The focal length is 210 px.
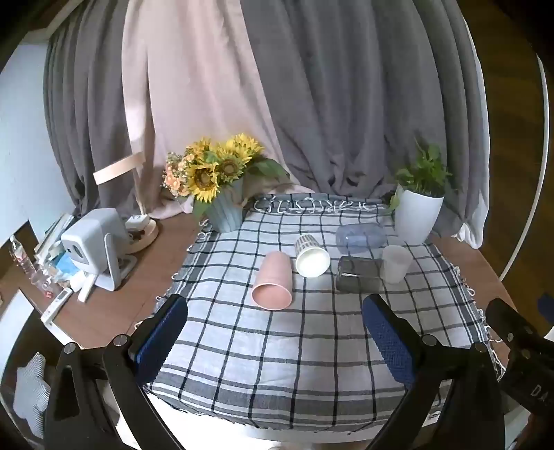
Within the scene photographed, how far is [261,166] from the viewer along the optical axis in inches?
23.25

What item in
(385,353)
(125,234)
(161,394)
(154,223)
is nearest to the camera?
(385,353)

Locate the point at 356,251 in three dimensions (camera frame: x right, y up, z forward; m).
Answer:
(0.211, -0.042, 0.519)

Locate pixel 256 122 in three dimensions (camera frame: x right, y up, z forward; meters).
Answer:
(-0.055, 0.338, 0.578)

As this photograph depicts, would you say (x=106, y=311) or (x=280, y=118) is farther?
(x=280, y=118)

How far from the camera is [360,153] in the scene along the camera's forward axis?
550mm

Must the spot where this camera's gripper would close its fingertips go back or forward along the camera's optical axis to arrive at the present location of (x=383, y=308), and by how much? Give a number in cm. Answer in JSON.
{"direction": "back", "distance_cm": 4.4}

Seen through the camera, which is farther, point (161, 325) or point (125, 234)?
point (125, 234)

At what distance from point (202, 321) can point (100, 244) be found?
0.319 metres

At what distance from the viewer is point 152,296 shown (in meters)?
0.433

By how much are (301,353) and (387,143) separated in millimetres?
653

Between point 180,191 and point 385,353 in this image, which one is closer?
point 385,353

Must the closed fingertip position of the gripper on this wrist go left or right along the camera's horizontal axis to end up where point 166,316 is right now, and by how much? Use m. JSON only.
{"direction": "left", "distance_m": 0.047}

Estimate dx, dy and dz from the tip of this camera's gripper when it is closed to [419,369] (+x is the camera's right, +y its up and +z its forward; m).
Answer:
(0.051, -0.012, -0.081)

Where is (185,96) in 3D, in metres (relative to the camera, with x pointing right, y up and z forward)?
(-0.271, 0.425, 0.509)

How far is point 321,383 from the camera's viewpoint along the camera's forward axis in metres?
0.261

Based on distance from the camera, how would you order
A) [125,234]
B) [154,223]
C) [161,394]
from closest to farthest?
[161,394] < [125,234] < [154,223]

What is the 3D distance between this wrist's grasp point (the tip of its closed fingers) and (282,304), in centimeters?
27.8

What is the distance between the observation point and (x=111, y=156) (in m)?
0.630

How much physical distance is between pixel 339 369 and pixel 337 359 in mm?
20

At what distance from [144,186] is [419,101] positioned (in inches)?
38.54

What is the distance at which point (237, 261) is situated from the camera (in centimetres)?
52.1

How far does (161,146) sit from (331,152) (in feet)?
1.997

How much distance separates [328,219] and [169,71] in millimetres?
709

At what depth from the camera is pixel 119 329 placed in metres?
0.347

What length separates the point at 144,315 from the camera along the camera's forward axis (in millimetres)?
387

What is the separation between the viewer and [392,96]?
1.536 feet
